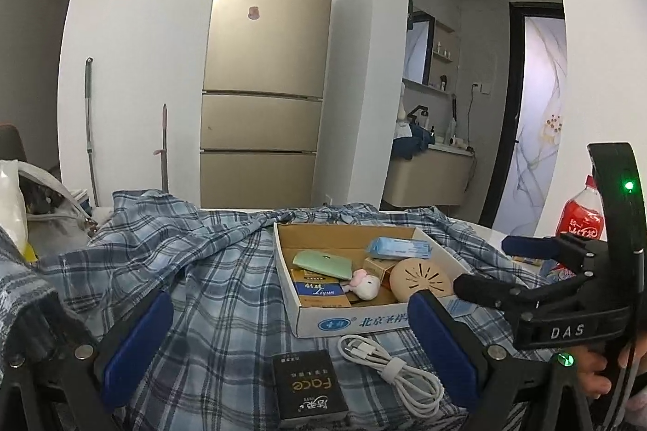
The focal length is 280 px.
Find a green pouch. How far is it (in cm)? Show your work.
Location: (338, 267)
Endpoints: (294, 257), (351, 270)
Size in pixels = √((351 − 294)² + (270 − 257)²) = 58 px
Real size ≈ 7.1 cm
Depth = focal length × real size / size in pixels = 280 × 7.1 / 58 = 34.3 cm
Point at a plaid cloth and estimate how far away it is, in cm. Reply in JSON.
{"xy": [200, 421], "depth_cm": 15.0}
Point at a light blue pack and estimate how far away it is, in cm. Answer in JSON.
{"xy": [392, 248], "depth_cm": 32.9}
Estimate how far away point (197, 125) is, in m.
1.520
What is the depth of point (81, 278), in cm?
22.0
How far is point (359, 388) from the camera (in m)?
0.200
